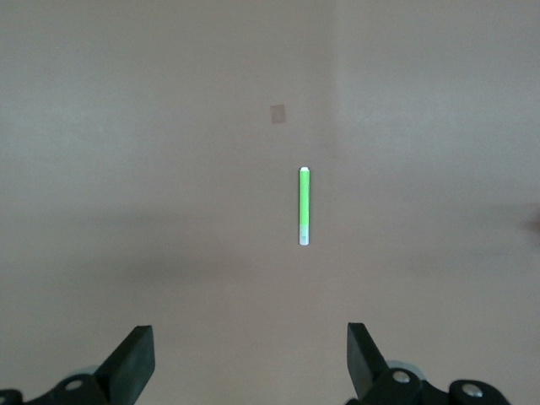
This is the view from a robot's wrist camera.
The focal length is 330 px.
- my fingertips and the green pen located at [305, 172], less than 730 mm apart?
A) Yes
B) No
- A)
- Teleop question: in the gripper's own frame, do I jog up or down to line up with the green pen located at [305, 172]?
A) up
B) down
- A)
